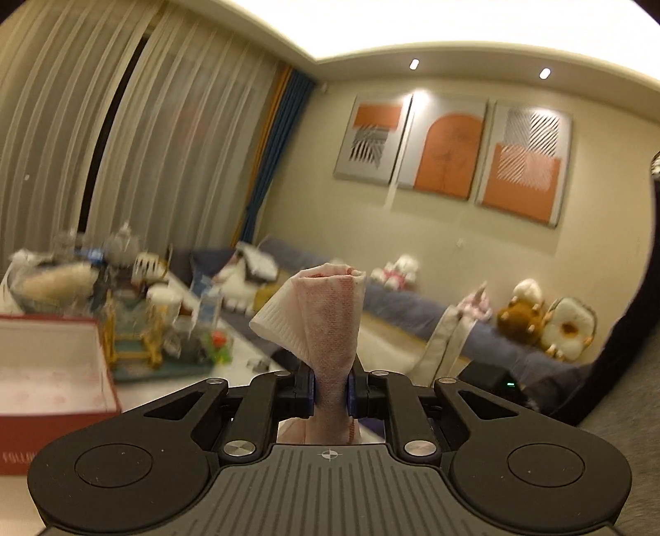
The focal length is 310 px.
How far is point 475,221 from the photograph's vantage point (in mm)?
1561

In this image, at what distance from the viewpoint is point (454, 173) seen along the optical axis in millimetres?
1635

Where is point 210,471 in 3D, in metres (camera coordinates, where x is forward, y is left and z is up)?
(0.052, 0.025, -0.039)

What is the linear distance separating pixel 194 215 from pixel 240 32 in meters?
1.542

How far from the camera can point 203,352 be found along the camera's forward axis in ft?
1.935

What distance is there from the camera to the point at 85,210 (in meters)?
1.507

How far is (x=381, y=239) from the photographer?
1.927 m

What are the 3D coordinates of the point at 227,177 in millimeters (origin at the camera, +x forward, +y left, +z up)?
(2270, 833, 854)

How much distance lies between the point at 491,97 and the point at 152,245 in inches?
99.22

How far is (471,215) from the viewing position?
1.577 m

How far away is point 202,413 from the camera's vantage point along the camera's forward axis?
2.74 inches

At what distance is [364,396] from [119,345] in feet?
2.038

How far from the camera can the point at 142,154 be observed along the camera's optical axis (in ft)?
5.596

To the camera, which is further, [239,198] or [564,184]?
[239,198]

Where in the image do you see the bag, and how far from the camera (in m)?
(326, 318), 0.106 m

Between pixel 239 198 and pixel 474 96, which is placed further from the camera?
pixel 239 198

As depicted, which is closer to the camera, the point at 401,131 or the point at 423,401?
the point at 423,401

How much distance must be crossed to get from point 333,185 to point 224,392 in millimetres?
2235
